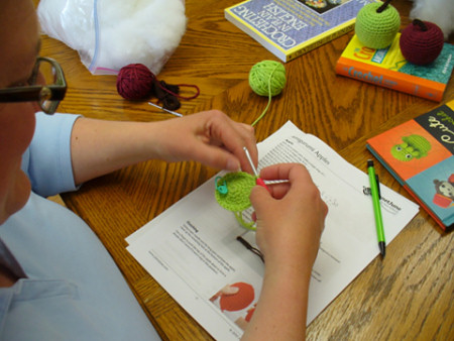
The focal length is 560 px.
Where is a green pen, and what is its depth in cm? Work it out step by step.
Location: (376, 206)
Opposite edges: (370, 159), (383, 256)
Size in the image = √((383 − 370)² + (256 − 159)²) = 98 px
Real size ≈ 12.5 cm
Depth = focal length × real size / size in the image = 560 × 12.5 / 98 = 71.4 cm
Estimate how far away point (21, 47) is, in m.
0.511
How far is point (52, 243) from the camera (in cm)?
66.5
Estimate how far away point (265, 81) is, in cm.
82.0
